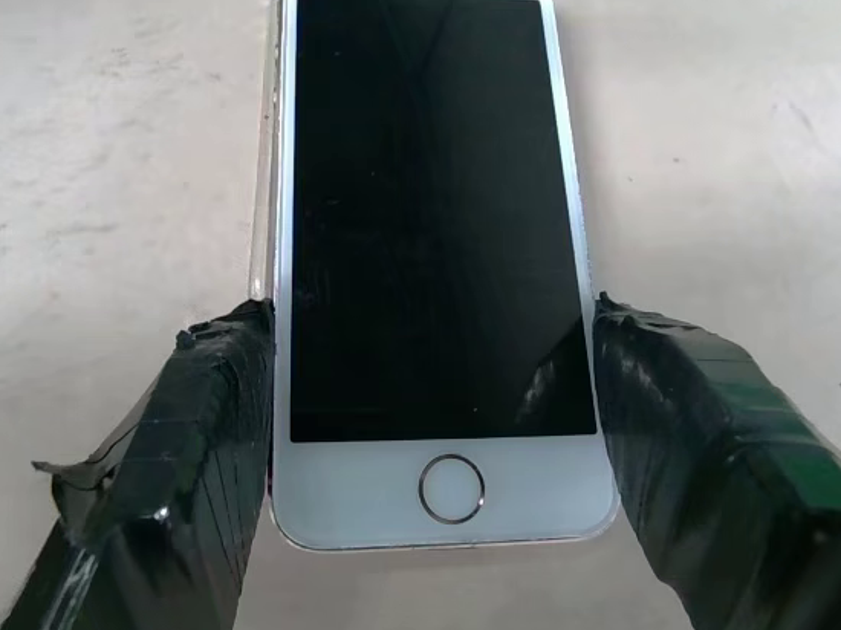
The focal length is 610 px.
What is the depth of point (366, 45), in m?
0.12
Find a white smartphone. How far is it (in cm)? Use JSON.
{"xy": [435, 398], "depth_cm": 9.7}
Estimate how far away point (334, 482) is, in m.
0.09
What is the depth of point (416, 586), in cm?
9.9
